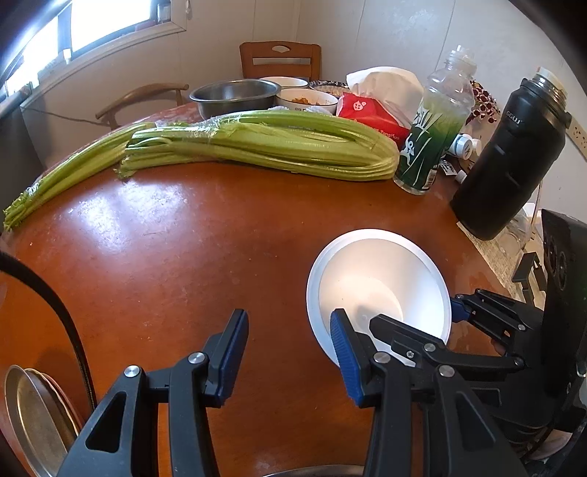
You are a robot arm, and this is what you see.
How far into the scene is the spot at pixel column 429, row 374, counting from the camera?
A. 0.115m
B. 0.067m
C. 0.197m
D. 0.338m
B.
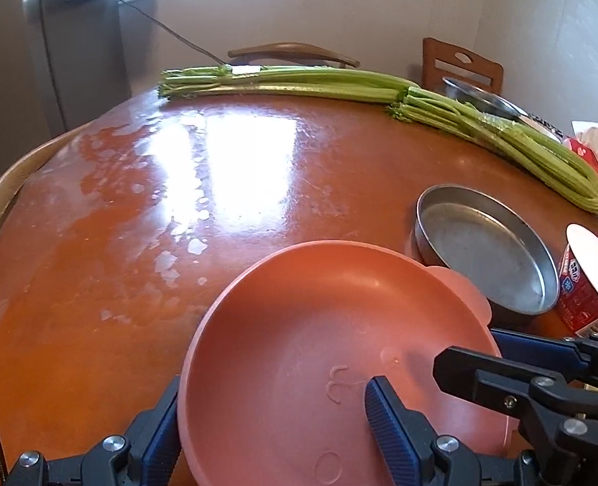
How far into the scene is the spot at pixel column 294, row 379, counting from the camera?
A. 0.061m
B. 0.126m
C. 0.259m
B.
